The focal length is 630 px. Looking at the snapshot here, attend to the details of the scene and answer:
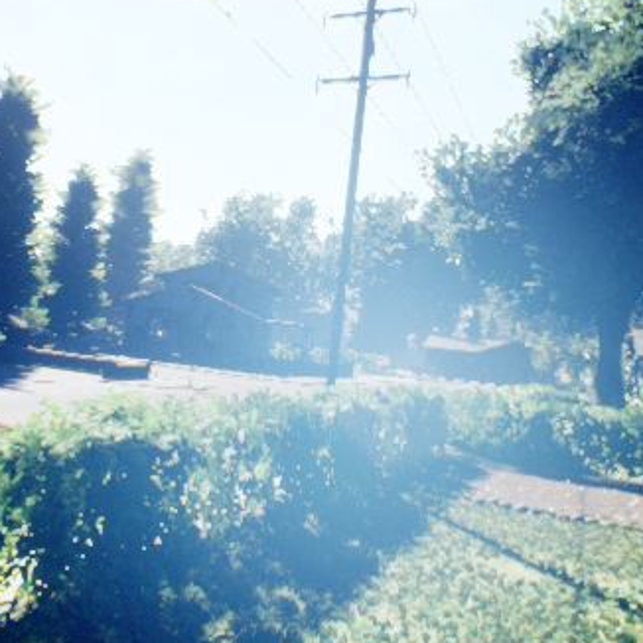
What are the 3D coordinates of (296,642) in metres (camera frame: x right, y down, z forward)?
(-0.21, 2.75, 5.85)

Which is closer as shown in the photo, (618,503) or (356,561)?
(356,561)

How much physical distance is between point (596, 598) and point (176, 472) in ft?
16.8

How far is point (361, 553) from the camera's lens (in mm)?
8466

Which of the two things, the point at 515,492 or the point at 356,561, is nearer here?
the point at 356,561

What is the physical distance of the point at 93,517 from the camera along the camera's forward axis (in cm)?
526

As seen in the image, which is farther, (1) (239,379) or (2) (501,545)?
(1) (239,379)

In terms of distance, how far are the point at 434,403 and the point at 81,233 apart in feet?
150

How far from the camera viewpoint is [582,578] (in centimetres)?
850

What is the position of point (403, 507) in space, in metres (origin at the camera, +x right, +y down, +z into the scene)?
(1.40, 3.10, 11.11)

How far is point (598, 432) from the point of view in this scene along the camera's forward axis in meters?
16.7

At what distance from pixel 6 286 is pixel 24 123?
30.2ft

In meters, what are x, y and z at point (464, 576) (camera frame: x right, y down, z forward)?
(1.72, 3.00, 7.90)

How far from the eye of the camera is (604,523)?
11.5m

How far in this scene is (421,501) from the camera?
11753 mm

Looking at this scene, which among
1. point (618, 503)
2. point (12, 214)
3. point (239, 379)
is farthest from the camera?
point (239, 379)

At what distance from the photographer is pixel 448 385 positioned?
6632 centimetres

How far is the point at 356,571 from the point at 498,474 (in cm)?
879

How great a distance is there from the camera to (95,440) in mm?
5093

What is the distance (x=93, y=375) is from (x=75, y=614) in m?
27.1

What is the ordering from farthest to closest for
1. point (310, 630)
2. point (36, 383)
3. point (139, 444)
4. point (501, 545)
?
point (36, 383) > point (501, 545) > point (310, 630) > point (139, 444)

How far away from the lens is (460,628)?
6.61 meters

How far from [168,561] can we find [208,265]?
6094cm
